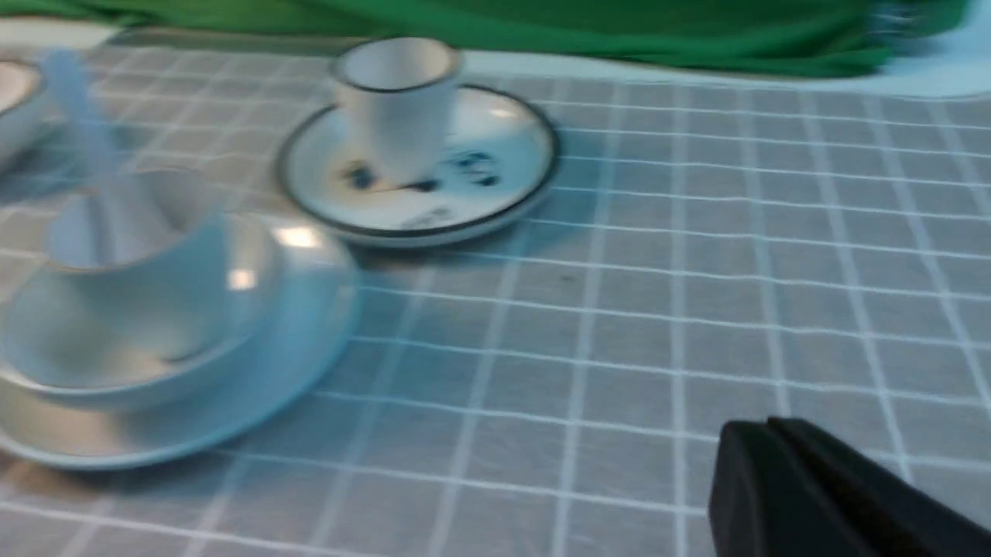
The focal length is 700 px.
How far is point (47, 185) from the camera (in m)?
0.485
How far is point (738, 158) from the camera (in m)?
0.498
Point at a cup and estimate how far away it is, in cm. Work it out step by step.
Position in the image: (397, 74)
Edges: (388, 39), (425, 179)
Apparent size = √((425 - 388)² + (179 - 39)²) = 145 px
Physical size ≈ 9.2 cm
Distance = focal length × physical size / apparent size = 700 × 9.2 / 145 = 44.4 cm
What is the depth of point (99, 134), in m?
0.311
